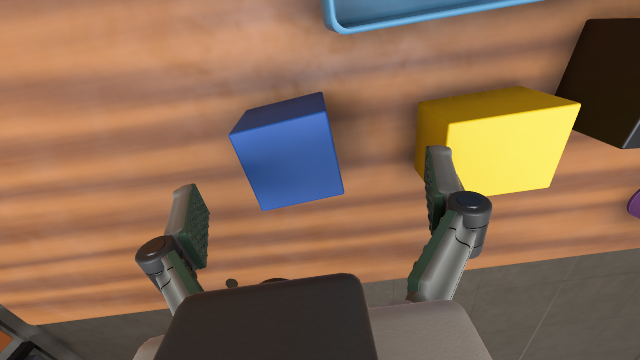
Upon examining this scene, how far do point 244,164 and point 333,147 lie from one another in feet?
0.217

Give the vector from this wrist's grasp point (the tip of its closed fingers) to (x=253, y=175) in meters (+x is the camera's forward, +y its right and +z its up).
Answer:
(0.032, -0.045, 0.004)

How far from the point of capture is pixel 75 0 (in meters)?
0.179

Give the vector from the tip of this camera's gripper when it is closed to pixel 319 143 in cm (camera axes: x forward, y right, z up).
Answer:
(2.1, 0.5, 2.7)

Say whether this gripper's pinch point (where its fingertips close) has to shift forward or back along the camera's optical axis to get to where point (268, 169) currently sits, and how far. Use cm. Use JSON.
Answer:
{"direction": "forward", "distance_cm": 3.0}

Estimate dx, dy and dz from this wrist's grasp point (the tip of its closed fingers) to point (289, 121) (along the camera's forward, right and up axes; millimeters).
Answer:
(12, -15, 40)

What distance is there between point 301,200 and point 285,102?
8.3 cm

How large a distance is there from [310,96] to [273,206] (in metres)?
0.096

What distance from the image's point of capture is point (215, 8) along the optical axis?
0.185 m

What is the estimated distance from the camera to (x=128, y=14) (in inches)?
7.27

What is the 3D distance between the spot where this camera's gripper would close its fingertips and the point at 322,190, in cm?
4.3

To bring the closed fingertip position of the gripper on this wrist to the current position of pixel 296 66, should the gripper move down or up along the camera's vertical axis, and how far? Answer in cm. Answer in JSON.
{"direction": "up", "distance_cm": 9.4}

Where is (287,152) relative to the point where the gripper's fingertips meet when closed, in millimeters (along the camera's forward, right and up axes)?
(23, -18, 20)

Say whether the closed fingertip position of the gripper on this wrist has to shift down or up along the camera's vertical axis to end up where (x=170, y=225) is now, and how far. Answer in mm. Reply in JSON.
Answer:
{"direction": "down", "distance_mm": 21}

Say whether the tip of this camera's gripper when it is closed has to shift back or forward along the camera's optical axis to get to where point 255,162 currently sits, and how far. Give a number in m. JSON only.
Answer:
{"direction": "forward", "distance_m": 0.026}

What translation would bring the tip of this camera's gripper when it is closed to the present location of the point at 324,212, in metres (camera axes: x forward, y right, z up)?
(0.130, 0.011, -0.036)

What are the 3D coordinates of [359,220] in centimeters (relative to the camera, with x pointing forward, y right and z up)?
(29.7, 4.6, -4.7)

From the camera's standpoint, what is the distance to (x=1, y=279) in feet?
1.068

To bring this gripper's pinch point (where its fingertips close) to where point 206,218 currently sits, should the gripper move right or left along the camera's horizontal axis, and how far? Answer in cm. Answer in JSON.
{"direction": "left", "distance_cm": 6.4}

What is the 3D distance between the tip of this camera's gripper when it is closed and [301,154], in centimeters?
3.2
